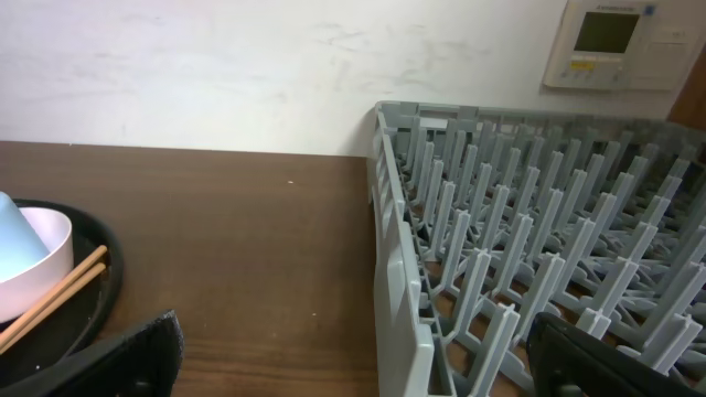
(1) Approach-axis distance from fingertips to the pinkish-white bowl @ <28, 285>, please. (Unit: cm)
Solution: 15.0 cm
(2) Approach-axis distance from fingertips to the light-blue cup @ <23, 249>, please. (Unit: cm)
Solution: 17.4 cm
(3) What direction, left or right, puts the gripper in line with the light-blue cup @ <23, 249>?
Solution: Left
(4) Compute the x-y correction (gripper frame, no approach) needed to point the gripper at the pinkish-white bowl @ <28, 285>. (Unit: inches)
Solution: Left by 9.9 in; down by 4.2 in
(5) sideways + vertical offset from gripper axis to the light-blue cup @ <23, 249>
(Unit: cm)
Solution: Left by 27.0 cm; down by 9.0 cm
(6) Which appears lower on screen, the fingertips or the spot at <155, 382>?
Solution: The spot at <155, 382>
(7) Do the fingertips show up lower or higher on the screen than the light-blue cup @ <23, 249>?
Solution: Lower
